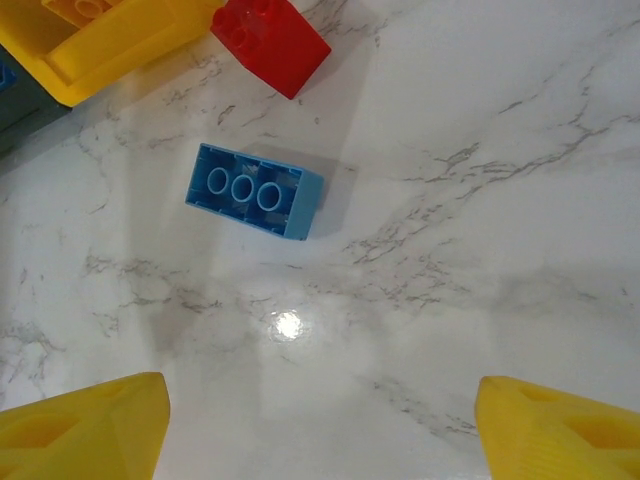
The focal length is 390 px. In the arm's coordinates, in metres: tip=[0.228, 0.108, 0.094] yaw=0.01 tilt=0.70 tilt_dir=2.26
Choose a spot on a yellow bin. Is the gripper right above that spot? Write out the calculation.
Yellow bin: pixel (76, 45)
Going straight down, the gripper lands at: (415, 345)
Offset right in the picture ≈ -0.168 m
Offset up in the picture ≈ 0.155 m
Picture right, in the arm's axes = (cos(yaw), sin(yaw)) = (cos(0.01), sin(0.01)) = (1.000, 0.010)
Picture up, in the arm's axes = (-sin(yaw), cos(yaw)) = (-0.010, 1.000)
Move = offset right × picture right + offset up × picture up = -0.168 × (1.000, 0.010) + 0.155 × (-0.010, 1.000) = (-0.170, 0.153) m
New position = tip + move = (0.228, 0.108) + (-0.170, 0.153) = (0.058, 0.261) m
Length of the move = √((-0.170)² + 0.153²) = 0.229 m
Lined up (within 0.02 m)? 0.229 ≥ 0.02, so no
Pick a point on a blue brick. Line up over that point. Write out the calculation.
Blue brick: pixel (270, 195)
Going straight down, the gripper lands at: (415, 345)
Offset right in the picture ≈ -0.060 m
Offset up in the picture ≈ 0.067 m
Picture right, in the arm's axes = (cos(yaw), sin(yaw)) = (cos(0.01), sin(0.01)) = (1.000, 0.010)
Picture up, in the arm's axes = (-sin(yaw), cos(yaw)) = (-0.010, 1.000)
Move = offset right × picture right + offset up × picture up = -0.060 × (1.000, 0.010) + 0.067 × (-0.010, 1.000) = (-0.061, 0.066) m
New position = tip + move = (0.228, 0.108) + (-0.061, 0.066) = (0.167, 0.174) m
Length of the move = √((-0.061)² + 0.066²) = 0.090 m
Lined up before moving (within 0.02 m)? 0.090 ≥ 0.02, so no
